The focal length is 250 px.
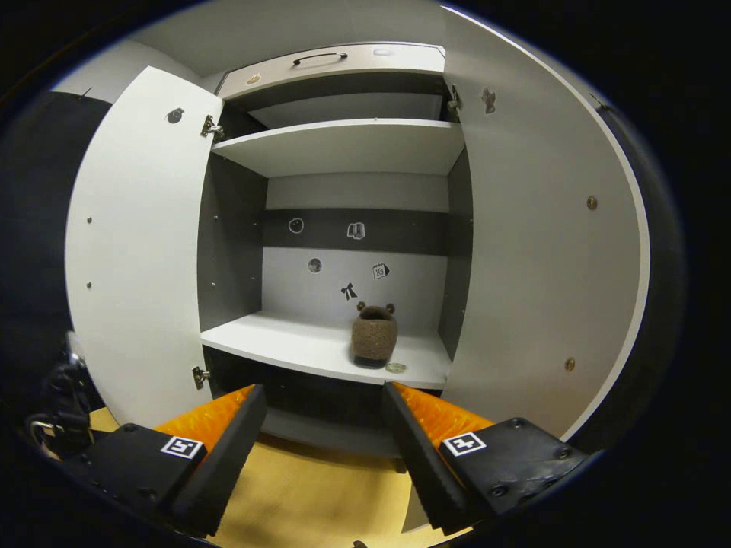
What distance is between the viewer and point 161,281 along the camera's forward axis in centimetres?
29.1

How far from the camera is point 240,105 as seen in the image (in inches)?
15.27

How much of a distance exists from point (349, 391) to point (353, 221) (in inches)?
19.60

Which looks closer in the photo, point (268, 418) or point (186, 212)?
point (186, 212)

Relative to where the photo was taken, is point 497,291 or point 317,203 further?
point 317,203

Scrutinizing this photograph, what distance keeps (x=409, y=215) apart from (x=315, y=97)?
0.410 m

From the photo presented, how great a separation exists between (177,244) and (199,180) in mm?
155

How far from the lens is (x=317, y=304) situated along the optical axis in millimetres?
646

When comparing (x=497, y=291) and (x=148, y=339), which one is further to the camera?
(x=148, y=339)

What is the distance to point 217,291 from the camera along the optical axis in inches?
18.03

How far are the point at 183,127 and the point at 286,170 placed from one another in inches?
12.42

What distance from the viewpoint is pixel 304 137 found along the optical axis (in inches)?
14.79

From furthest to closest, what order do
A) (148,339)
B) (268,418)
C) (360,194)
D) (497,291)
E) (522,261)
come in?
(360,194)
(268,418)
(148,339)
(497,291)
(522,261)

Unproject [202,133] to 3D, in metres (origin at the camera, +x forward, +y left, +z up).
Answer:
(0.321, 0.304, 0.330)

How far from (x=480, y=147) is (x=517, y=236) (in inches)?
6.22

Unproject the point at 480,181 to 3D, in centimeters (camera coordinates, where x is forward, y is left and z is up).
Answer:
(27.0, -15.7, 13.5)

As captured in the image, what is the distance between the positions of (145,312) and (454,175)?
684 mm

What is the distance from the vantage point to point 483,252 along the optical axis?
277mm

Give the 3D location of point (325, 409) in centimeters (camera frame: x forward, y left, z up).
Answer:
(46.2, 7.6, -34.7)

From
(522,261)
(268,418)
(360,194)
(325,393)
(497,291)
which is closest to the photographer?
(522,261)

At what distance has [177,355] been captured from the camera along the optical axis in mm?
319

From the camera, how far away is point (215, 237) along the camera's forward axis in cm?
43.9

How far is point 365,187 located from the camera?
60.3 cm
